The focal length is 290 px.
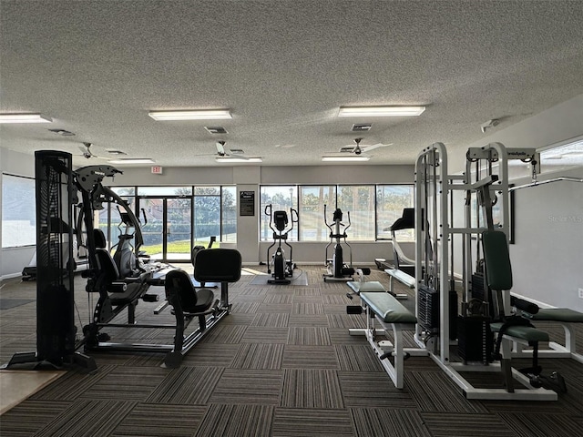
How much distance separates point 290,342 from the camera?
3.14 metres

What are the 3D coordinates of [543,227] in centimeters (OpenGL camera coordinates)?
(361, -12, -418)

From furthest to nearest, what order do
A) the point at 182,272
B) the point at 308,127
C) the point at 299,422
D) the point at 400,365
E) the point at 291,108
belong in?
the point at 308,127, the point at 291,108, the point at 182,272, the point at 400,365, the point at 299,422

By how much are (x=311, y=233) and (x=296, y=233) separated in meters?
0.42

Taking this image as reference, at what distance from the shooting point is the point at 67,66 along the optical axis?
288 centimetres

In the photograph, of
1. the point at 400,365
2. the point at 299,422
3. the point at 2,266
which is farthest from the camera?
the point at 2,266

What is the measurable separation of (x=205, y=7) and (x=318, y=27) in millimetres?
864

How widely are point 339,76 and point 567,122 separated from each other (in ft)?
10.4

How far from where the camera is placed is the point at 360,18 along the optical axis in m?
2.22

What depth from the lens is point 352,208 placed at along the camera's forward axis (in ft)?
27.5

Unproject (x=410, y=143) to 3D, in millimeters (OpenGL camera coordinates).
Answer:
(2419, 1530, -5938)

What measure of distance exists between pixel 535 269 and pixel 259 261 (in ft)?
20.0

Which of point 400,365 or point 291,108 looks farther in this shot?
point 291,108

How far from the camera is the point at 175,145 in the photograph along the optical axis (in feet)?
19.7

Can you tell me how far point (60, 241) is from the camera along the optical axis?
259cm

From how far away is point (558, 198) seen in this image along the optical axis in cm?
393

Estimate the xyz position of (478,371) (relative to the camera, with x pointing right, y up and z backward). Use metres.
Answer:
(1.63, -1.34, -2.54)

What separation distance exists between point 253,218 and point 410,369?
6.26 m

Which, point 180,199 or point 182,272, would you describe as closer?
point 182,272

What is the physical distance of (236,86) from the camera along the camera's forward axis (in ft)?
11.0

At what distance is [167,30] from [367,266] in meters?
7.06

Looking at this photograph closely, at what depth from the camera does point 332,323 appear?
12.2ft

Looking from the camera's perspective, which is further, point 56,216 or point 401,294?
point 401,294
